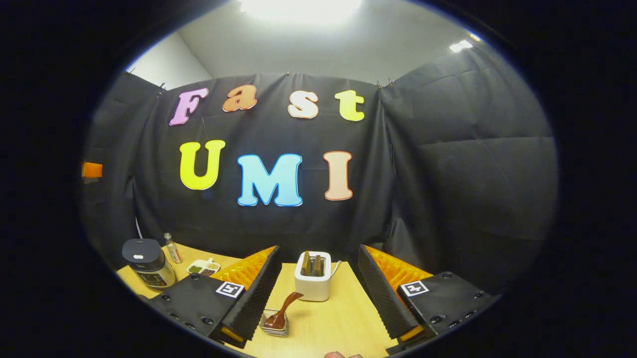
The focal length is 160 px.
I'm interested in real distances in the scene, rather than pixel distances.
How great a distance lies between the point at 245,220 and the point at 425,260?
97.4 cm

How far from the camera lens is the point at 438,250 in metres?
0.491

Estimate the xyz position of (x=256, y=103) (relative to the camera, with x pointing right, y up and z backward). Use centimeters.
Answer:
(-37.4, 52.1, -81.8)

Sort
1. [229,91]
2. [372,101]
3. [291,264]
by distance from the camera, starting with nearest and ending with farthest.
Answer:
[291,264], [229,91], [372,101]

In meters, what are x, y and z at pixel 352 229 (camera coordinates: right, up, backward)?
(0.209, -0.357, -0.930)

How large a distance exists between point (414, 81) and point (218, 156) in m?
1.299

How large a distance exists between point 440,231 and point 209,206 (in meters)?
1.189

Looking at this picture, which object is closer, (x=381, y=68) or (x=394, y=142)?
(x=394, y=142)

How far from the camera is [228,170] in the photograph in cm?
77.3

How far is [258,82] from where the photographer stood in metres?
0.827

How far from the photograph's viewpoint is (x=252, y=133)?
31.85 inches

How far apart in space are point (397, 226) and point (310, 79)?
4.041 feet

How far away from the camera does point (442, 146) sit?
21.38 inches

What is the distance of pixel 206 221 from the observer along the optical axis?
0.732m

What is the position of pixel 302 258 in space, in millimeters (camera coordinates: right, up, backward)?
(-62, -343, -535)

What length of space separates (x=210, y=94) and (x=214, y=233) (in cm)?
102.8

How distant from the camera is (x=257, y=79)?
828mm

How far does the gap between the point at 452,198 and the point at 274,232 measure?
35.33 inches

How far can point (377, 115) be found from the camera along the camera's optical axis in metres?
1.013

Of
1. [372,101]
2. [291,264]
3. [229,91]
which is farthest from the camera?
[372,101]

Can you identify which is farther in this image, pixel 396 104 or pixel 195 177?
pixel 396 104

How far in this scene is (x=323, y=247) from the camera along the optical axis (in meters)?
0.870

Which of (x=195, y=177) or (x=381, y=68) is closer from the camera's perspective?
(x=195, y=177)
